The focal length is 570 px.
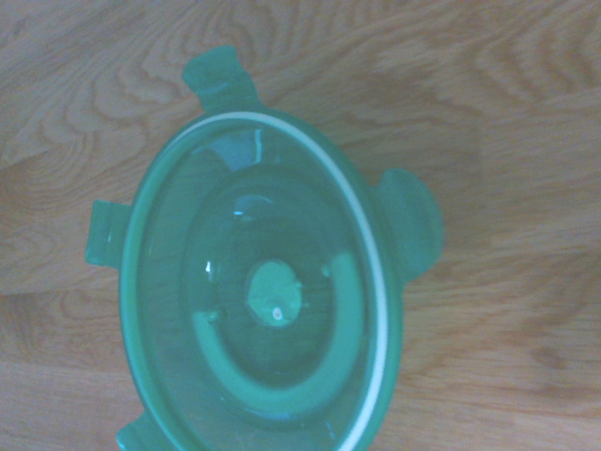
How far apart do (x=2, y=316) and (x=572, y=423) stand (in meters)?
0.412

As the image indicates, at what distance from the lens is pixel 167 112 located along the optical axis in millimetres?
338

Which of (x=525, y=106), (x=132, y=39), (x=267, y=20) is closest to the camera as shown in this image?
(x=525, y=106)

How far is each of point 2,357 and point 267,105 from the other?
310 millimetres

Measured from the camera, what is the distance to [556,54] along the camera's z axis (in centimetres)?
19.9

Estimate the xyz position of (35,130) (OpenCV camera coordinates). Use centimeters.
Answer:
(-20.4, -6.9, 43.9)

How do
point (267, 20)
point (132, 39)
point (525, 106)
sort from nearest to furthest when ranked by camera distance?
point (525, 106)
point (267, 20)
point (132, 39)

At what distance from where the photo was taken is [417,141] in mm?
231

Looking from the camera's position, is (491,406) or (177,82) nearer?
(491,406)

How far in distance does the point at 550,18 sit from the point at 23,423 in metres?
0.423

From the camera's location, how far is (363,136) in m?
0.249

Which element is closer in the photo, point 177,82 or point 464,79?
point 464,79

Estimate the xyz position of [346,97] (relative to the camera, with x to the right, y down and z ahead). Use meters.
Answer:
(0.020, -0.055, 0.256)

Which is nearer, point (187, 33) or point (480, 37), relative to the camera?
point (480, 37)

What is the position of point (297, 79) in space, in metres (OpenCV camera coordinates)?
(-0.002, -0.068, 0.275)

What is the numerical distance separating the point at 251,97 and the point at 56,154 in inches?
7.75

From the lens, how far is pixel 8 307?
17.41 inches

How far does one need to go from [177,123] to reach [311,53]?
101 millimetres

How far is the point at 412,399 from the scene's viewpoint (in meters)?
0.225

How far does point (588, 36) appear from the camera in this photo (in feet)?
0.631

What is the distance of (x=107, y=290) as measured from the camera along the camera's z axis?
36.1cm

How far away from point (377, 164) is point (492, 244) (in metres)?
0.061

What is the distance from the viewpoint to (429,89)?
0.752 ft
